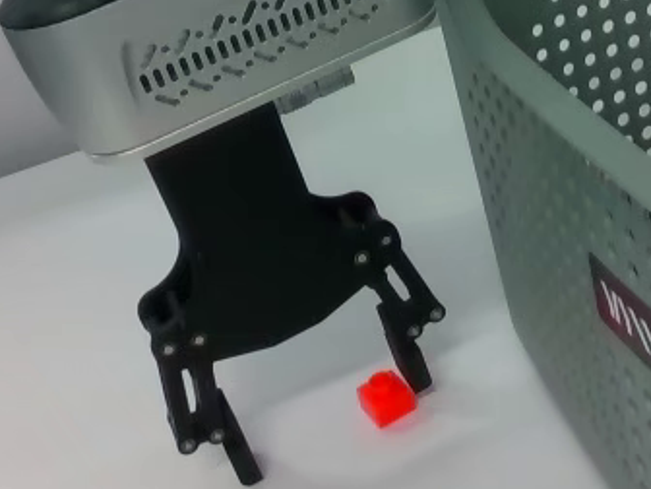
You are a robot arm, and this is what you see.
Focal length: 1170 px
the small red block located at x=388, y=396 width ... 0.02 meters.
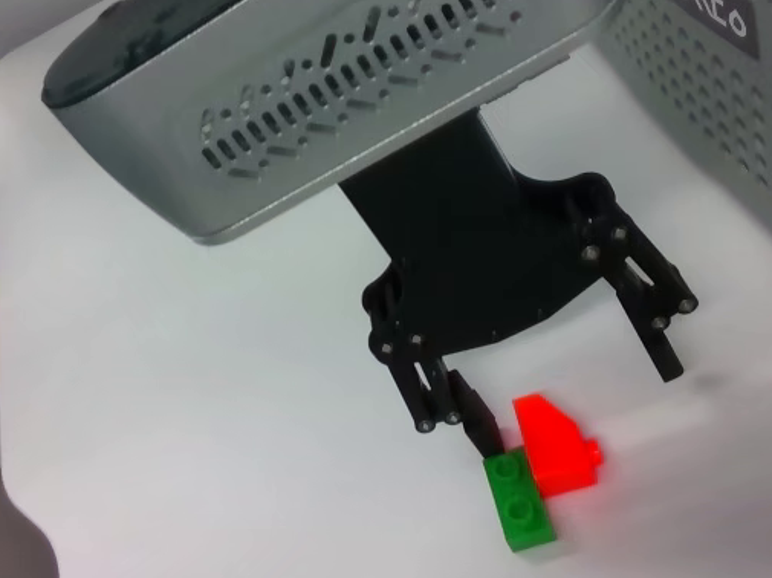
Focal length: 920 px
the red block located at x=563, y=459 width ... 0.02 meters.
